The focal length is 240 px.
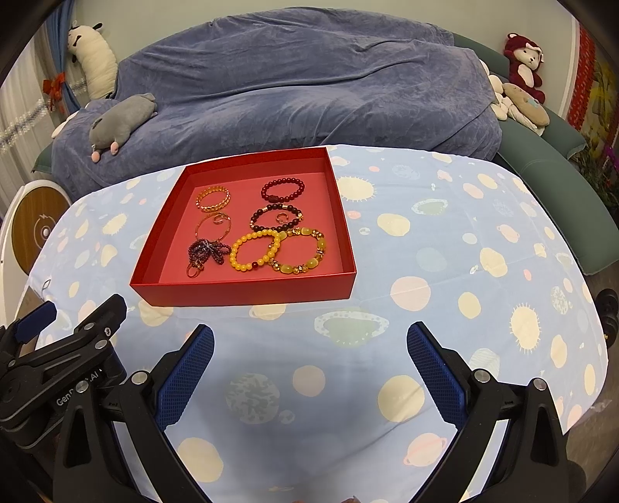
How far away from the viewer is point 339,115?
2.484 ft

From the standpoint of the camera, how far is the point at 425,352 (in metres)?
0.085

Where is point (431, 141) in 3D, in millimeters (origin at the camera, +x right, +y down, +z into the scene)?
(490, -486, 801)

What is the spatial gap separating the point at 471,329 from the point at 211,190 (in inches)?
16.94

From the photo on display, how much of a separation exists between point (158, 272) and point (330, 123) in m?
0.762

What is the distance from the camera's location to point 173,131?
752 mm

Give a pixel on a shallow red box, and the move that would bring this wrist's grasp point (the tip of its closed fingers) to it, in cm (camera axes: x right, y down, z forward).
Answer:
(247,296), offset (-6.4, -0.1, 10.3)

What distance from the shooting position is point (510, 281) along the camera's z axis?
0.248 m

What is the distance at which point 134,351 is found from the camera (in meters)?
0.212

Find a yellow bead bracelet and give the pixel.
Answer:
(255,249)

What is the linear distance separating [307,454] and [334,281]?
0.164m

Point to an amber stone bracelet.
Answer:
(303, 251)

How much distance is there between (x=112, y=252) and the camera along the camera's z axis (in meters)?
0.301

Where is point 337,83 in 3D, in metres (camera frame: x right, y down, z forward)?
(0.129, -0.860, 0.934)

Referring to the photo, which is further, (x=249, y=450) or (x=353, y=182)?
(x=353, y=182)

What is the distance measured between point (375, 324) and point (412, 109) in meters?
0.925

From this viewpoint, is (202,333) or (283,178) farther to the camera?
(283,178)

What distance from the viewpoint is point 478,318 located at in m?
0.224

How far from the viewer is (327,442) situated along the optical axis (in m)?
0.165

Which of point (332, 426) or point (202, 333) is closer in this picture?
point (202, 333)
